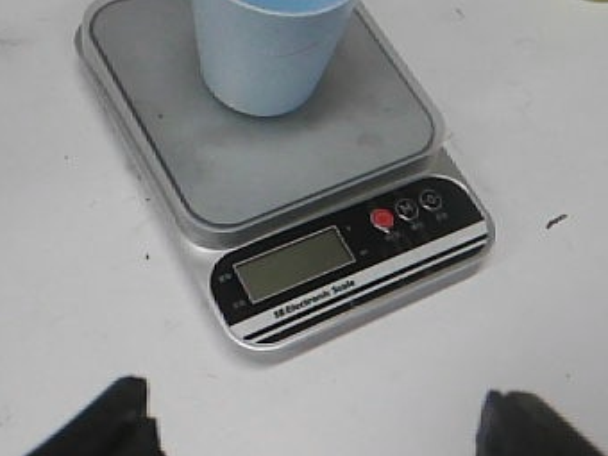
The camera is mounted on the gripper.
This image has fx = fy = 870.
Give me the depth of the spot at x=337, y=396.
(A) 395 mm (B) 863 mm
A
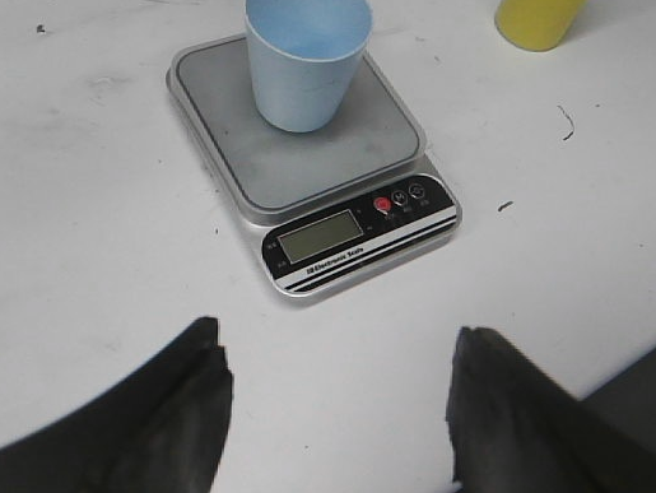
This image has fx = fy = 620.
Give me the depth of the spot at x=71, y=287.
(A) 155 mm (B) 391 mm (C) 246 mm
B
